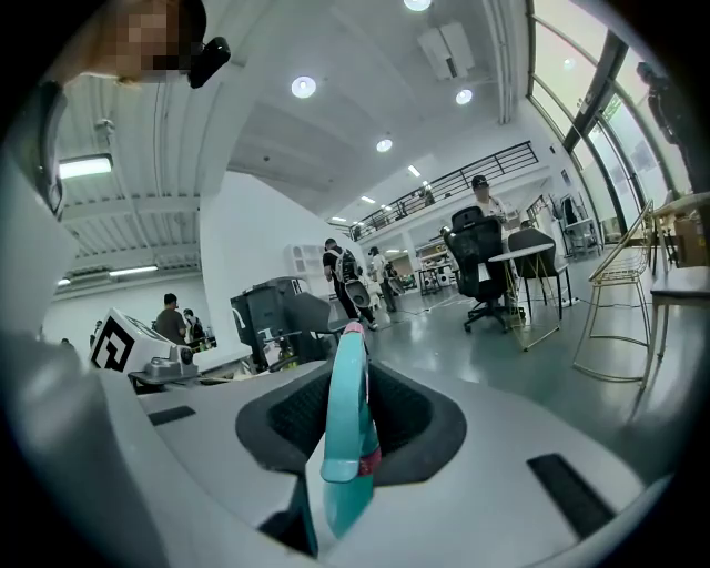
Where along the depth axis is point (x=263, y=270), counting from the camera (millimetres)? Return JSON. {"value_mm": 2684}
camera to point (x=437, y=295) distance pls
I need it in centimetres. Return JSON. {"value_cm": 389.1}
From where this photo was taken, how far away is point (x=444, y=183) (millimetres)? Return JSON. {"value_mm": 5043}
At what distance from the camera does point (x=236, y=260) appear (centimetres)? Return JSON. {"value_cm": 234.7}
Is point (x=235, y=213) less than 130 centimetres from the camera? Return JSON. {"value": false}
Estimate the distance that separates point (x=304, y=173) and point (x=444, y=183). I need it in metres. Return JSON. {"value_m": 5.418}
